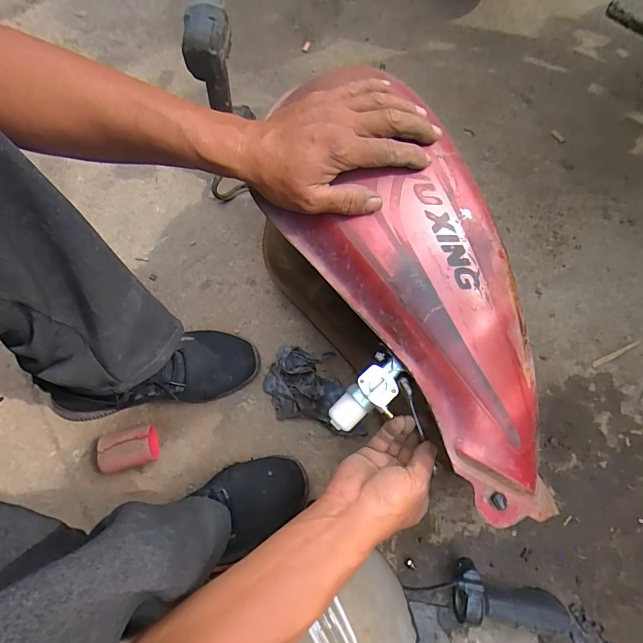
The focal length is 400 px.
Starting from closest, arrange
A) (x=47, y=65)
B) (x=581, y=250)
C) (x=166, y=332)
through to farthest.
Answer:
1. (x=47, y=65)
2. (x=166, y=332)
3. (x=581, y=250)

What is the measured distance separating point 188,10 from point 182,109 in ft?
1.067

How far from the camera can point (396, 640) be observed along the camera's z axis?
411 mm

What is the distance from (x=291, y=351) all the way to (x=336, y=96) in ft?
1.182

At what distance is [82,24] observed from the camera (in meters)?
0.885

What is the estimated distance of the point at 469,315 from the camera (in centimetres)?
36.6

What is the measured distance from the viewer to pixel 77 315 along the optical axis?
39.9 cm

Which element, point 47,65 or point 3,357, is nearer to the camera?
point 47,65

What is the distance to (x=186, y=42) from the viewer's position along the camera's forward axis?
52.1 cm

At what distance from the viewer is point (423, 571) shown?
52.9 cm

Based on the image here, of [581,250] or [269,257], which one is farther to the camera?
[581,250]

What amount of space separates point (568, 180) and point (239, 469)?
2.581 feet

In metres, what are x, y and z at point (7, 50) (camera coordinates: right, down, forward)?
(-0.238, -0.205, 0.301)

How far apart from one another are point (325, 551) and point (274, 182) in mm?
312

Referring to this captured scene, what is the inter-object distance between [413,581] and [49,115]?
0.646 meters

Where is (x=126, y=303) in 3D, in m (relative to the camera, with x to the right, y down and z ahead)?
(-0.196, -0.018, 0.399)

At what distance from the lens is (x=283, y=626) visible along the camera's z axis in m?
0.287

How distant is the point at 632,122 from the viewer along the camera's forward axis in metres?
0.815

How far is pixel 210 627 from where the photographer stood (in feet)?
0.916

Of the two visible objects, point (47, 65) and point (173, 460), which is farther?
point (173, 460)

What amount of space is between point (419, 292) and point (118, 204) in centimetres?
61.4

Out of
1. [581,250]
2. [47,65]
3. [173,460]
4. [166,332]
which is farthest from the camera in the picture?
[581,250]

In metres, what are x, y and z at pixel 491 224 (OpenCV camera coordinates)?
(0.162, -0.093, 0.379)
